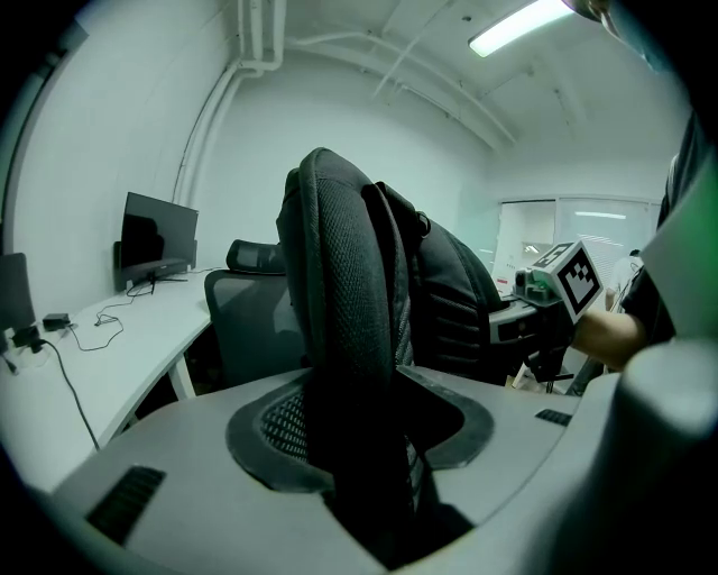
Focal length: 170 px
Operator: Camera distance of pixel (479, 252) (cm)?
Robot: 260.4 cm.
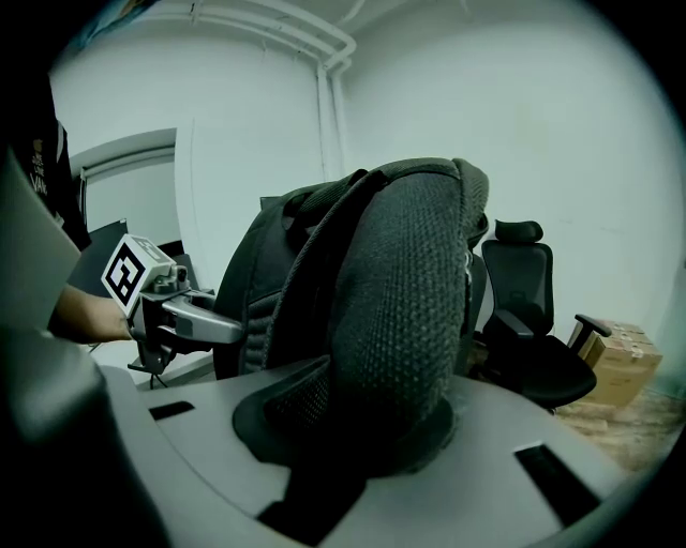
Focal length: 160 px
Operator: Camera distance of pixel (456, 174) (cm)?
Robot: 8.9 cm.
